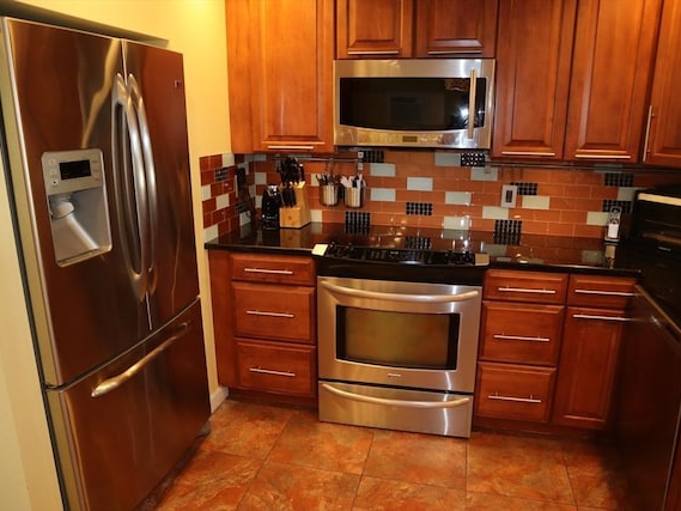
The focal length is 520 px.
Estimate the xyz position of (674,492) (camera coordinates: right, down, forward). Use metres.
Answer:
(1.09, 0.77, 1.67)

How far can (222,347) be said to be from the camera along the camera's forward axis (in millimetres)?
2717

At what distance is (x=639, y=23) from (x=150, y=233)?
2.22 metres

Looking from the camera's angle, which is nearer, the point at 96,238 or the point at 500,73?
the point at 96,238

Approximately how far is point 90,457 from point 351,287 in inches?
48.6

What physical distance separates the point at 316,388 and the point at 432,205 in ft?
3.90

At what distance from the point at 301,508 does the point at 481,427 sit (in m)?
1.03

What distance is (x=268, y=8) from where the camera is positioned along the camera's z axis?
2512mm

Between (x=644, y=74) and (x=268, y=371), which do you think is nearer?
(x=644, y=74)

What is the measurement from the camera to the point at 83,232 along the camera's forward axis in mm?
1658

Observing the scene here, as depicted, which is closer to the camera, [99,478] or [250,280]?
[99,478]

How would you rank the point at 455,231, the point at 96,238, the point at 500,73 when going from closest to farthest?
the point at 96,238 → the point at 500,73 → the point at 455,231

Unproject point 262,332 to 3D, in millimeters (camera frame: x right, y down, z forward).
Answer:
(-396, 391, 2635)

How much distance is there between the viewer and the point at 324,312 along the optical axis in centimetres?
249

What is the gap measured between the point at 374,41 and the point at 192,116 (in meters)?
0.92

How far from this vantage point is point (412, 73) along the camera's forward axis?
2.39 meters

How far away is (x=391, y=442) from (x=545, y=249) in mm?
1199

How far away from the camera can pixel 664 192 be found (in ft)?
7.83

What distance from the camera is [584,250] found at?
2486 millimetres

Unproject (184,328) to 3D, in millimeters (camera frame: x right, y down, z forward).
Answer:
(-671, 315, 2235)

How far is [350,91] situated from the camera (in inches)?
97.9

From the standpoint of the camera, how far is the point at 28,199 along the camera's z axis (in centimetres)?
143

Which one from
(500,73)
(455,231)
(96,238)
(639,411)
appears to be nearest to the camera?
(96,238)
